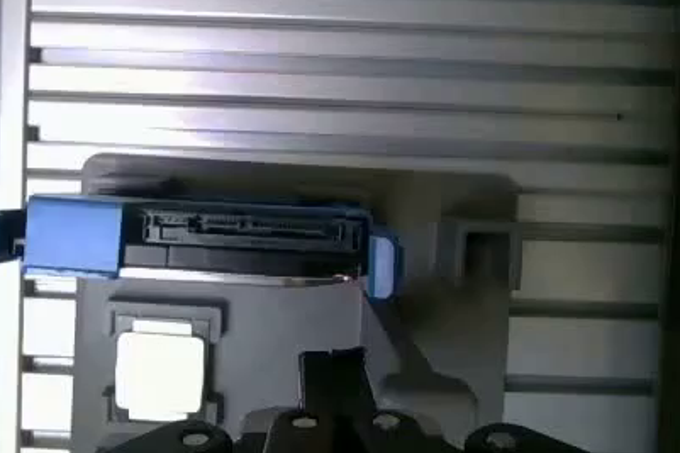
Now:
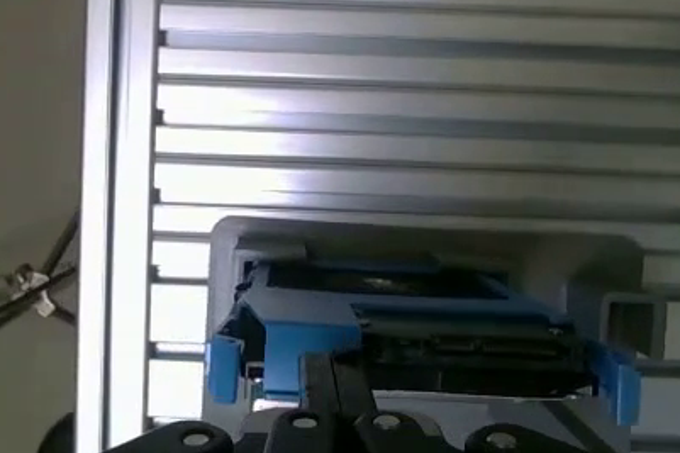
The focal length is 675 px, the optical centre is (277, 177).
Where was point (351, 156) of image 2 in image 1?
[224, 94]
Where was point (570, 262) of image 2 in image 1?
[445, 200]
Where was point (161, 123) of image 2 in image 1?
[35, 60]
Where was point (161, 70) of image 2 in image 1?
[35, 8]
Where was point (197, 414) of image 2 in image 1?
[70, 352]
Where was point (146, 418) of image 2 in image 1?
[21, 357]
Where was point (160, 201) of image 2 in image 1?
[37, 139]
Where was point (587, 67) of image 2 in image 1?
[461, 3]
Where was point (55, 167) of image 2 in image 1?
hidden
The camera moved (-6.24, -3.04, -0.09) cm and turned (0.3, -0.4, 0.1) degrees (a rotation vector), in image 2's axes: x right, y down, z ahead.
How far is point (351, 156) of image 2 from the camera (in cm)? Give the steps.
In image 1: (224, 94)
Lens distortion: small
Without the rotation = (224, 94) rotated by (-0.3, 0.4, -0.1) degrees = (229, 98)
Parallax in x = 229 - 351 = -122 px
Pixels from centre = 229 - 277 = -48 px
Depth = (focal length * move right - pixels from centre * move ahead) / parallax = (675 * (-6.24) - (-48) * (-0.09)) / (-122) = (-4212 - 4.32) / (-122) = -4216.32 / (-122) = 34.6 cm
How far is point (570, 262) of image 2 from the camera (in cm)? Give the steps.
In image 1: (445, 200)
Lens distortion: small
Without the rotation = (445, 200) rotated by (-0.3, 0.4, -0.1) degrees = (450, 203)
Parallax in x = 450 - 570 = -120 px
Pixels from centre = 450 - 277 = 173 px
Depth = (focal length * move right - pixels from centre * move ahead) / parallax = (675 * (-6.24) - 173 * (-0.09)) / (-120) = (-4212 - (-15.57)) / (-120) = -4196.43 / (-120) = 35.0 cm
